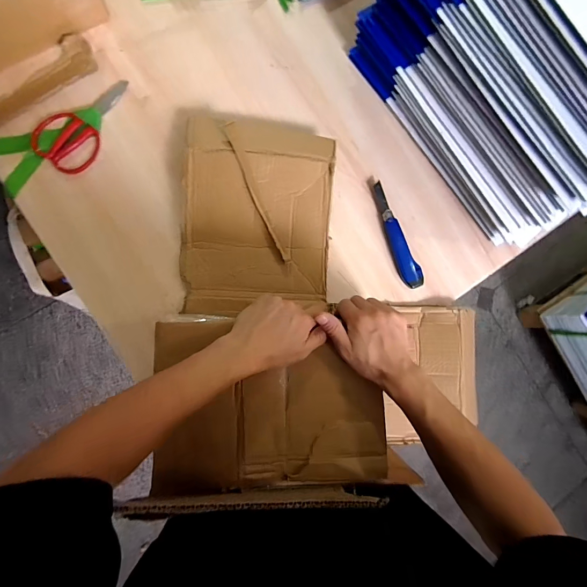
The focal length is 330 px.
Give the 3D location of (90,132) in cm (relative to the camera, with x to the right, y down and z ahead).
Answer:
(-34.0, -27.0, 55.0)

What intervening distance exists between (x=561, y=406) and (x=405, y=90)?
1606 millimetres

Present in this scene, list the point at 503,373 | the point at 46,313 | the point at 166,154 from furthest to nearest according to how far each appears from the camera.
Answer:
the point at 503,373
the point at 46,313
the point at 166,154

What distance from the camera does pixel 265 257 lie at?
0.584 meters

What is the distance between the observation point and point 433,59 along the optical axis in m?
0.518

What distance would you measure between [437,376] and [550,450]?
1348 mm

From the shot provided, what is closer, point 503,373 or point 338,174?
point 338,174

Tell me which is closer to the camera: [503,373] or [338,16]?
[338,16]

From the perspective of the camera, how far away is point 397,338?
0.429 m

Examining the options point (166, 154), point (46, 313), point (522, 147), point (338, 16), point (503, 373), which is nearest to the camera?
point (522, 147)

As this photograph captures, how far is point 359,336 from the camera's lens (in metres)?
0.421

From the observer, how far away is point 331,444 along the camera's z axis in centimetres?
44.2

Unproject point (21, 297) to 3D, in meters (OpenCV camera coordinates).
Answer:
(-1.020, 0.015, 1.236)

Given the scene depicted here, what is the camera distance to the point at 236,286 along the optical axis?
0.581 meters

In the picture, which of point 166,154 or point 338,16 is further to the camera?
point 338,16

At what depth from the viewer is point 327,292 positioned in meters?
0.603

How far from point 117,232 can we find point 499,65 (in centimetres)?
61.9

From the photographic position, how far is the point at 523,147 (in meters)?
0.496

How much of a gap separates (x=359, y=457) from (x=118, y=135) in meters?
0.632

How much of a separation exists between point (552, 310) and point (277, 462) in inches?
56.14

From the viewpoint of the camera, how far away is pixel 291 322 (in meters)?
0.411

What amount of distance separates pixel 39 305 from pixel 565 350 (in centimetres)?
209.8

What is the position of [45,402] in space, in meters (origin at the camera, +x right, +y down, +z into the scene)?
(-0.907, 0.397, 1.204)
